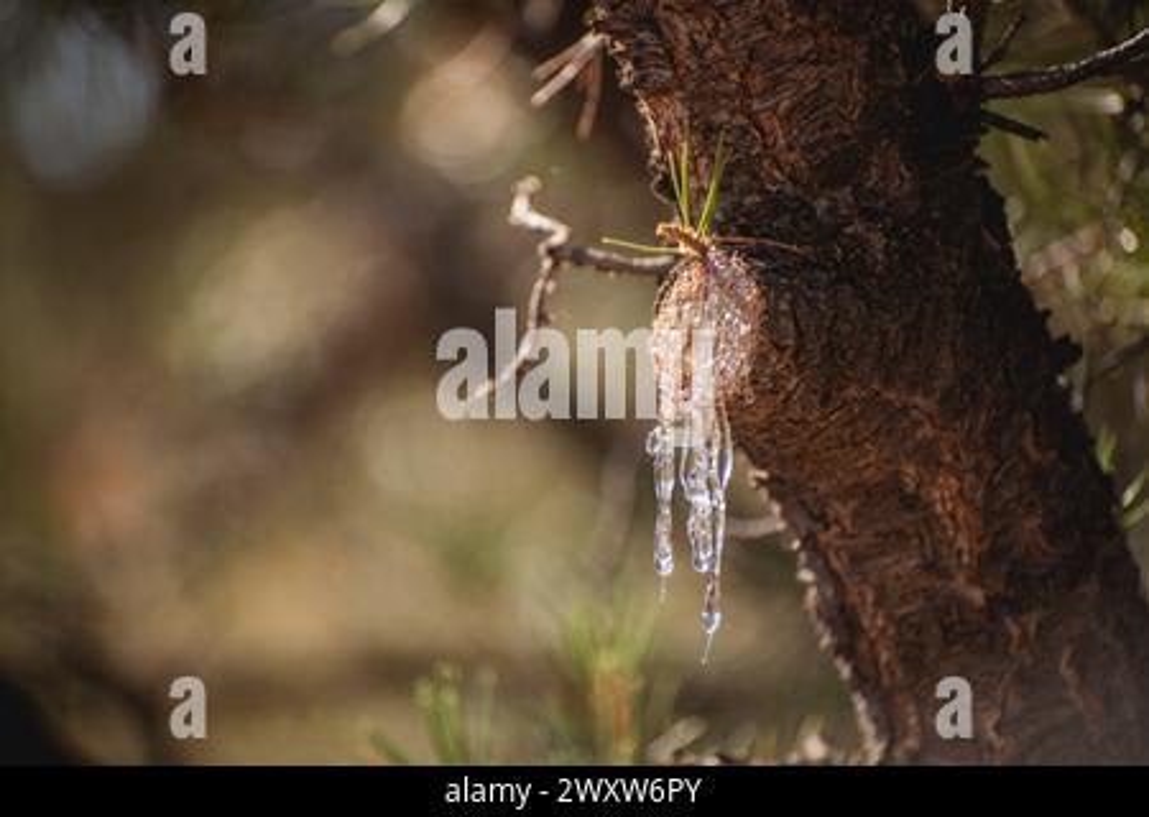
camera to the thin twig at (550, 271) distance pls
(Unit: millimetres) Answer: Maybe 789 millimetres.
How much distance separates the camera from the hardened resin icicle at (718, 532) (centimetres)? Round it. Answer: I'd estimate 71 centimetres.
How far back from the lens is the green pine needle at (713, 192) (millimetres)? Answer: It's 661 millimetres away.
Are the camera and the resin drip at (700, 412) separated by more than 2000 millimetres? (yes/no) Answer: No
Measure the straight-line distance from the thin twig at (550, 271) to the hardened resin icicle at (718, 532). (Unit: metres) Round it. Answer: That's roughly 0.12 metres.
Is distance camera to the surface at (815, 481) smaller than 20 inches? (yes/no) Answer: No
